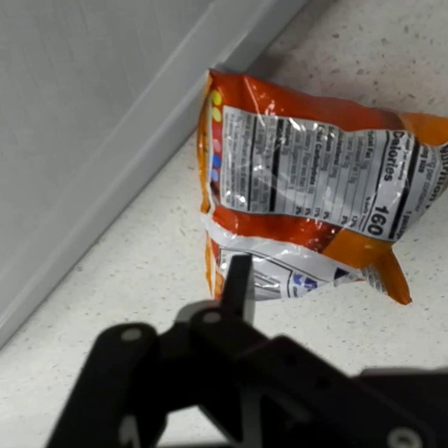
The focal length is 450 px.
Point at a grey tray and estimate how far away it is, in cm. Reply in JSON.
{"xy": [1, 155], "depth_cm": 19.1}
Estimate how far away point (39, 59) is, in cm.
16.7
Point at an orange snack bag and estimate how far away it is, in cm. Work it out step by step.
Pixel: (318, 174)
Opposite edges: (329, 284), (354, 102)
Size in the image = sqrt((354 - 329)**2 + (284 - 102)**2) = 184 px
Actual size ~ 7.2 cm
Distance from the camera = focal length * actual size / size in the image = 450 * 7.2 / 184 = 17.6 cm
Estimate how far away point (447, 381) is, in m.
0.089
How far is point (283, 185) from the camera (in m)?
0.175
